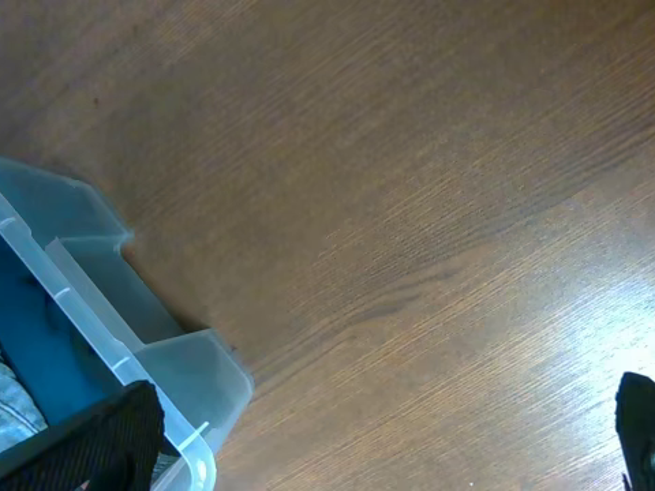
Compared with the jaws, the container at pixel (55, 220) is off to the left.
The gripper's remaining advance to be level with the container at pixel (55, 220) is 7.4 inches.
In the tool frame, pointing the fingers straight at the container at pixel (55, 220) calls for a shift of 8.0 inches left and 1.3 inches down.
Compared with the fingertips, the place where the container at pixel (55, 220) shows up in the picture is higher.
